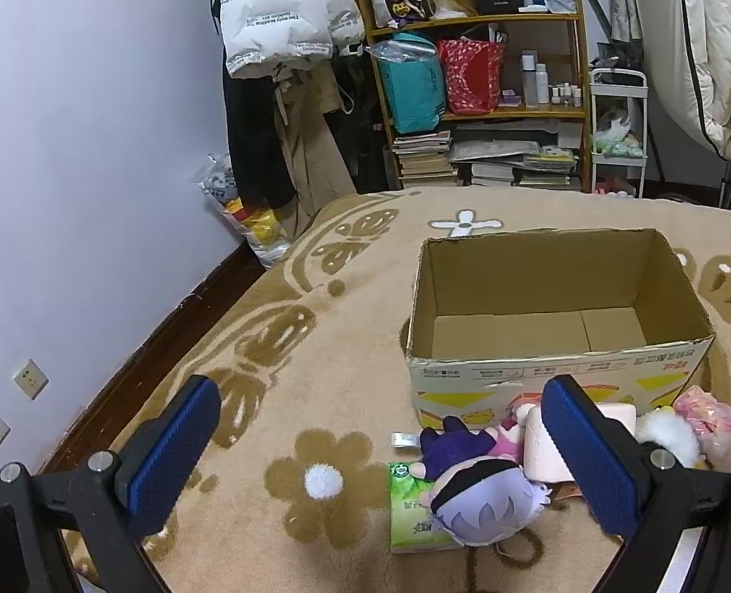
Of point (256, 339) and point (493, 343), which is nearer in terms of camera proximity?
point (493, 343)

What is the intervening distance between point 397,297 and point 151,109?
1.074 meters

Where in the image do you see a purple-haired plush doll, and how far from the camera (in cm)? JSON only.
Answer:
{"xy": [480, 495], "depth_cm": 20.8}

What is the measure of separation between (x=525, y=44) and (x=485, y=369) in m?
1.317

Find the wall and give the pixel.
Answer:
(47,143)

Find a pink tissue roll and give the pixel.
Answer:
[542,446]

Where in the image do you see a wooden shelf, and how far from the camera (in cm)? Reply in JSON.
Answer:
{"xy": [479, 115], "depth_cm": 108.8}

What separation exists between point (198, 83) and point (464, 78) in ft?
3.013

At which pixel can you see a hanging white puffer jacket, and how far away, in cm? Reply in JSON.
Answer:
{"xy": [276, 7], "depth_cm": 75.0}

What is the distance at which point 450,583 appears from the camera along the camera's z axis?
0.218 meters

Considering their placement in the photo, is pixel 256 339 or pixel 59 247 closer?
pixel 256 339

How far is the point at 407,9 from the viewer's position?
3.095 feet

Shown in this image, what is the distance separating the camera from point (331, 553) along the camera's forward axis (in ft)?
0.828

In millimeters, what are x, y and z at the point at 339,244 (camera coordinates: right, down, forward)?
(-43, -85, 629)

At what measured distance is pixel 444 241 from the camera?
354mm

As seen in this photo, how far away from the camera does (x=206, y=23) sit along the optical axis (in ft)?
3.433

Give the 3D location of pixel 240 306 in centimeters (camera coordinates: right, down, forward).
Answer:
(-19.0, 1.6, 56.2)

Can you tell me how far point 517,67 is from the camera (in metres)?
1.057

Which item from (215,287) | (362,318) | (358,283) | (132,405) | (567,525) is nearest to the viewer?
(567,525)

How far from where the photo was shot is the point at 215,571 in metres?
0.246

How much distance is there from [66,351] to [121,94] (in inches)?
31.10

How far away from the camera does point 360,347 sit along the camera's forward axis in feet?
1.397

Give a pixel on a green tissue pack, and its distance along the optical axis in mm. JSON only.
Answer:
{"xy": [415, 514], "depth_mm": 246}
